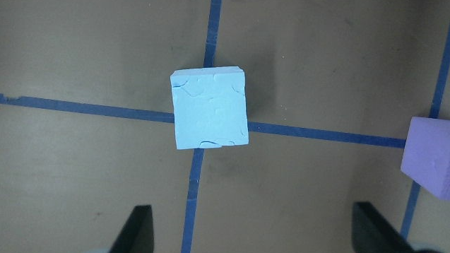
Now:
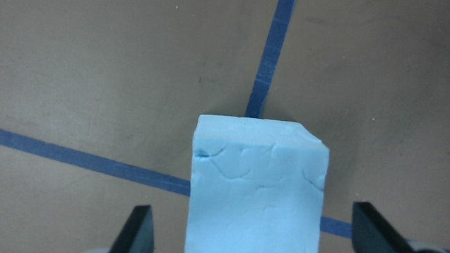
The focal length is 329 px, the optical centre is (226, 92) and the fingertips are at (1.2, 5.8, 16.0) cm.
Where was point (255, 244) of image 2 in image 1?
[213, 130]
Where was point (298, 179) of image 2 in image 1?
[230, 91]
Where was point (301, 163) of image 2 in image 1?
[230, 81]
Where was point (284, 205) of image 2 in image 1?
[225, 106]
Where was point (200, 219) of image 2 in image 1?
[181, 121]
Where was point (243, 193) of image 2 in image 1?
[202, 103]
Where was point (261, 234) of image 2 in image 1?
[215, 124]
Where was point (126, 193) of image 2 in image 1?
[137, 128]
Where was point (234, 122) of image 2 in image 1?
[195, 70]
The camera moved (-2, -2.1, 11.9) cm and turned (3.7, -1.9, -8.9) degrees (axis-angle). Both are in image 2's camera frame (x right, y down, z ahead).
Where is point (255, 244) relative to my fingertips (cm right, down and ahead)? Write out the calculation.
In image 1: (213, 130)
Lens distortion: small
With the camera's turn undone = (213, 130) rotated by (-3.7, 1.9, 8.9) degrees = (216, 150)
Parallax in y = 150 − 244 = -94 px
Pixels from centre = 150 − 92 = 58 px
Depth = (focal length × move down − pixels from centre × move ahead) ÷ parallax = (329 × (-2.1) − 58 × 11.9) ÷ (-94) = (-690.9 − 690.2) ÷ (-94) = -1381.1 ÷ (-94) = 14.7 cm
Right of the camera = (x − centre x) × depth ÷ focal length = (255 − 226) × 14.7 ÷ 329 = 1.3 cm
Down from the camera = (y − centre y) × depth ÷ focal length = (244 − 92) × 14.7 ÷ 329 = 6.8 cm
From the fingertips = (right, down, depth) − fingertips = (1.3, 6.8, 14.7) − (1.2, 5.8, 16.0) = (0.1, 1.0, -1.3) cm
Between the fingers? yes
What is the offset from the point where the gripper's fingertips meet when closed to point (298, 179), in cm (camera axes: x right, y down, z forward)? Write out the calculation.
In image 1: (230, 91)
Lens distortion: small
With the camera's turn undone = (230, 91) rotated by (-3.7, 1.9, 8.9) degrees = (239, 114)
Parallax in y = 114 − 179 = -65 px
Pixels from centre = 114 − 92 = 22 px
Depth = (focal length × move down − pixels from centre × move ahead) ÷ parallax = (329 × (-2.1) − 22 × 11.9) ÷ (-65) = (-690.9 − 261.8) ÷ (-65) = -952.7 ÷ (-65) = 14.7 cm
Right of the camera = (x − centre x) × depth ÷ focal length = (298 − 226) × 14.7 ÷ 329 = 3.2 cm
Down from the camera = (y − centre y) × depth ÷ focal length = (179 − 92) × 14.7 ÷ 329 = 3.9 cm
From the fingertips = (right, down, depth) − fingertips = (3.2, 3.9, 14.7) − (1.2, 5.8, 16.0) = (2.0, -1.9, -1.3) cm
Between the fingers? no
